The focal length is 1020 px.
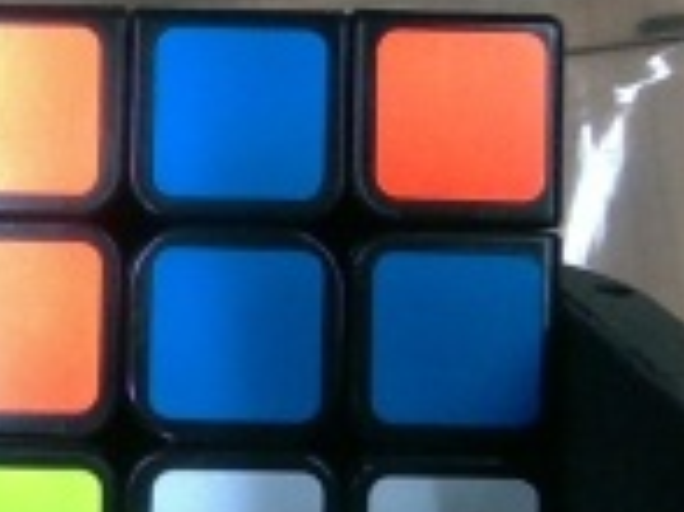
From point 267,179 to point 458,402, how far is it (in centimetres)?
2.7

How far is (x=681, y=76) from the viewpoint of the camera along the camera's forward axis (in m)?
0.200

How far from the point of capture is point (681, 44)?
20.0cm

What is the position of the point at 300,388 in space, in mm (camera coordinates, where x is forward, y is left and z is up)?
(95, 4, -12)

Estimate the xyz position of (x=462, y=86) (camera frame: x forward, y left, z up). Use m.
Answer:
(0.099, -0.011, 0.016)

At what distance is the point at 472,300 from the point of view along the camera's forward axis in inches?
3.90

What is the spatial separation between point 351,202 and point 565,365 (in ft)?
0.082

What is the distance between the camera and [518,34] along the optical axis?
0.100 m

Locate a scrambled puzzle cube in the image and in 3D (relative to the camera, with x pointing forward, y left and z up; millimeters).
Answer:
(239,337), at (94, 10, -8)

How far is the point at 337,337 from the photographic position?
96mm

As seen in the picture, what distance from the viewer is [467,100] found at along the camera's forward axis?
99mm

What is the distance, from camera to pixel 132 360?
9.2cm

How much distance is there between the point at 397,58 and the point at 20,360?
1.76 inches

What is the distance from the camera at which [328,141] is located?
0.316 feet
